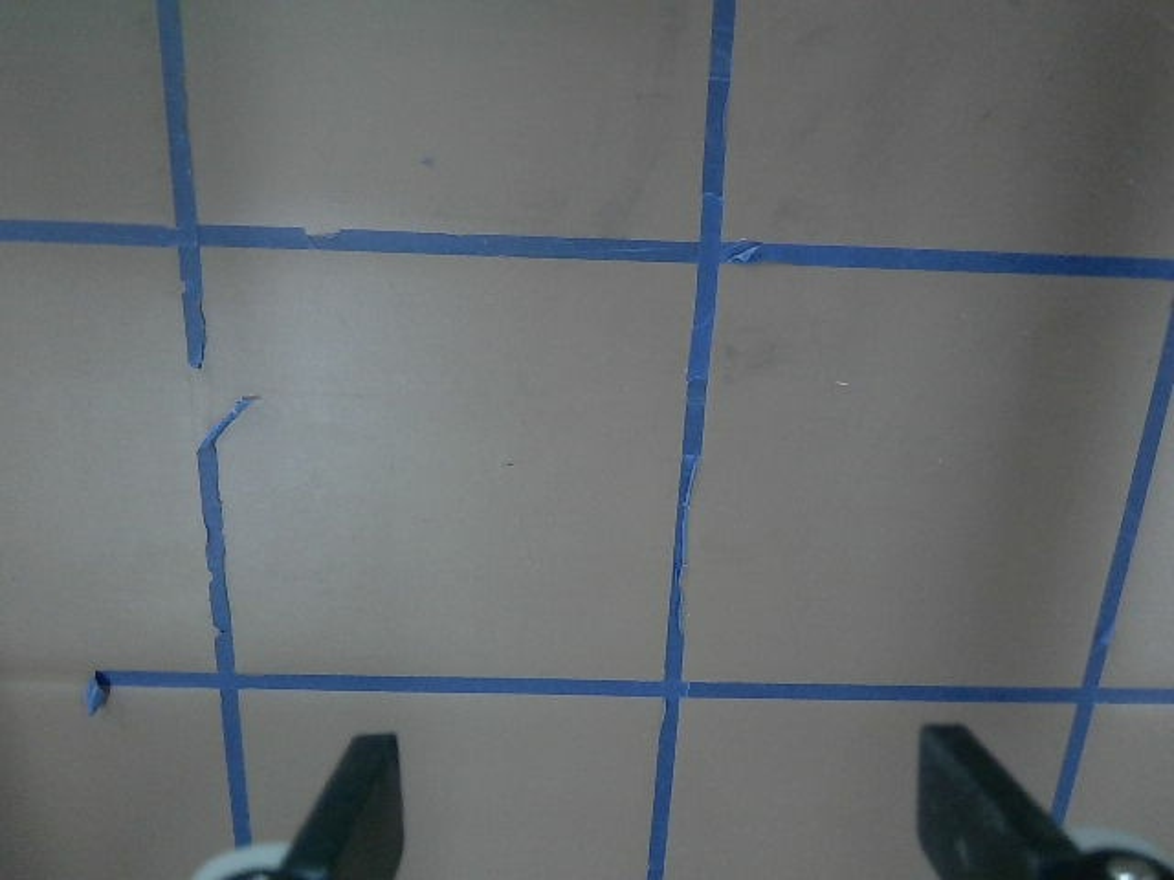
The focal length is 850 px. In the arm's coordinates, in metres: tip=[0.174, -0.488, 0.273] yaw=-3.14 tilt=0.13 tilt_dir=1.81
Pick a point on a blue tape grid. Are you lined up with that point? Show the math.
Blue tape grid: at (186, 237)
Where the gripper would land: (601, 434)
Gap right in the picture ≈ -0.191 m
Gap up in the picture ≈ 0.101 m
Picture right, in the arm's axes = (cos(yaw), sin(yaw)) = (cos(-3.14), sin(-3.14)) = (-1.000, -0.002)
Picture up, in the arm's axes = (-sin(yaw), cos(yaw)) = (0.002, -1.000)
Move = gap right × picture right + gap up × picture up = -0.191 × (-1.000, -0.002) + 0.101 × (0.002, -1.000) = (0.191, -0.101) m
New position = tip + move = (0.174, -0.488) + (0.191, -0.101) = (0.365, -0.589) m
Length of the move = √(0.191² + (-0.101)²) = 0.216 m
Lined up (within 0.02 m)? 0.216 ≥ 0.02, so no
